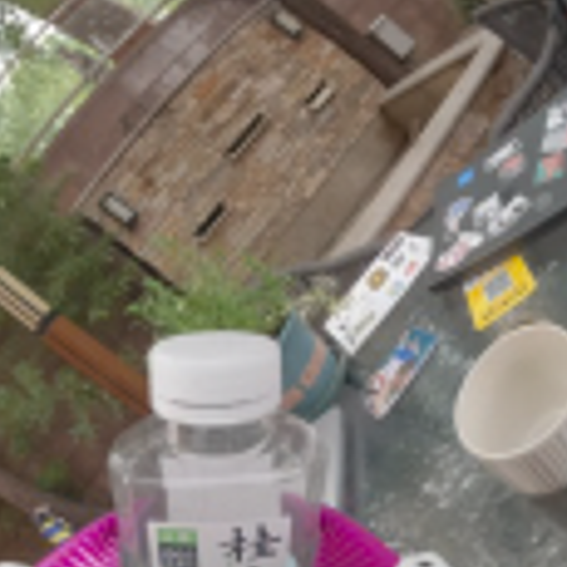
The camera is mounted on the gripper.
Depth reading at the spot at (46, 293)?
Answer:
Roughly 2.49 metres.
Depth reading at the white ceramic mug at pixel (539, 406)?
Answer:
Roughly 0.25 metres.
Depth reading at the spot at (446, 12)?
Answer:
Roughly 3.83 metres.
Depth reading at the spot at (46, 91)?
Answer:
Roughly 2.91 metres.
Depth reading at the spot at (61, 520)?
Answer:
Roughly 2.34 metres.
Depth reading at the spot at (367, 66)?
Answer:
Roughly 3.67 metres.
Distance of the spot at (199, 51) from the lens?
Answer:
That's 3.32 metres.
